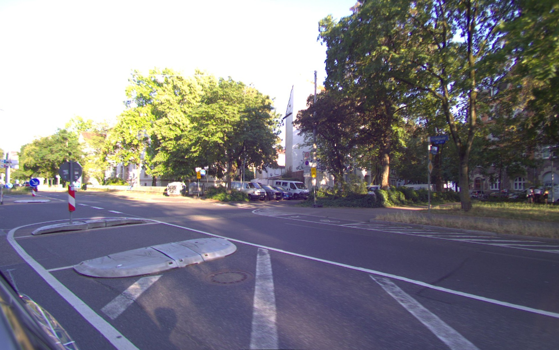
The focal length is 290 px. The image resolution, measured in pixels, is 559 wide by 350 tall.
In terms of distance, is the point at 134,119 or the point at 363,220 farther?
the point at 134,119

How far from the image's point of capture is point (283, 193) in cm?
3266

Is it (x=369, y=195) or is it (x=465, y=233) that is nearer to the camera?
(x=465, y=233)

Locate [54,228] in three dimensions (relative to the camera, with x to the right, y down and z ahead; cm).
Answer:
(-609, 146, 801)

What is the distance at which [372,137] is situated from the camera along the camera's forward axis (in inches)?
861

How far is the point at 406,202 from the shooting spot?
21533 millimetres

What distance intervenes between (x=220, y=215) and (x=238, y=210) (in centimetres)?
406

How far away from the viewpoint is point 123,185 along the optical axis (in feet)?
173

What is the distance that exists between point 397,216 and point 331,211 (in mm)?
3975

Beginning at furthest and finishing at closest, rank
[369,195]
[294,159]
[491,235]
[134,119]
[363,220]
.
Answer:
[294,159] → [134,119] → [369,195] → [363,220] → [491,235]

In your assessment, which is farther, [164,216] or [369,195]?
[369,195]

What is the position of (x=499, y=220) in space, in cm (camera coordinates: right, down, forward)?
(798, 162, 1035)

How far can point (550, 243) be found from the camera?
26.3 ft

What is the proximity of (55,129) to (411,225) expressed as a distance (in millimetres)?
63406

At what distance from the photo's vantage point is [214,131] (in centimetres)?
2420

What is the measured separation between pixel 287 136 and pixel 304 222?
47.1 m

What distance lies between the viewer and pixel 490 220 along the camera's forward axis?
1198cm

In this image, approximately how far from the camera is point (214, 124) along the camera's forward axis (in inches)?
969

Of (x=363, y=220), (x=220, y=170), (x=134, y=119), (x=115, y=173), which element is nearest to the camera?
(x=363, y=220)

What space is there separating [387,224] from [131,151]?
157 feet

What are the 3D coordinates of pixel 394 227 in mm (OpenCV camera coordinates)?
(4581, 1967, 11106)

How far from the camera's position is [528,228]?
31.3 ft

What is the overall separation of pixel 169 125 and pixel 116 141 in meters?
13.2
